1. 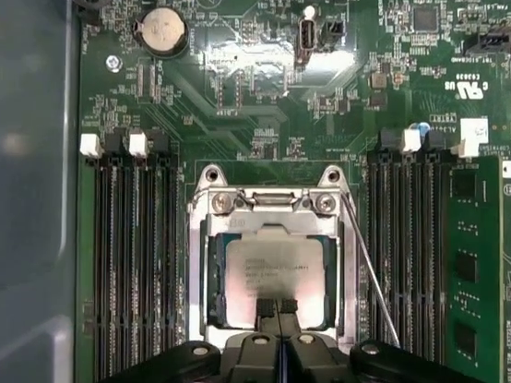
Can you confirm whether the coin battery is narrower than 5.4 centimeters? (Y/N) Y
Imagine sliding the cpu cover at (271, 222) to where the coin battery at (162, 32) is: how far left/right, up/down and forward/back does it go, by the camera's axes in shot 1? 4.9 centimeters left / 8.5 centimeters up / 0.4 centimeters forward
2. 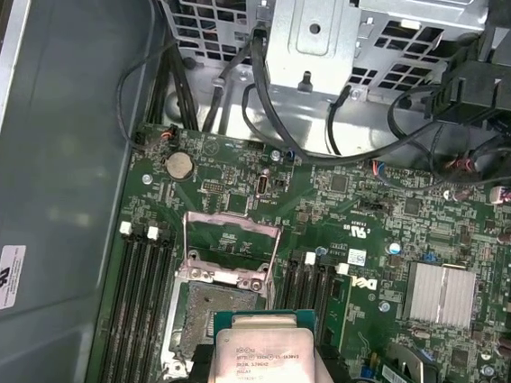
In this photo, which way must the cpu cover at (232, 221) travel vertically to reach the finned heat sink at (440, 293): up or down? Down
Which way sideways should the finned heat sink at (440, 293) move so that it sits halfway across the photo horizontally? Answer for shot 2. Left
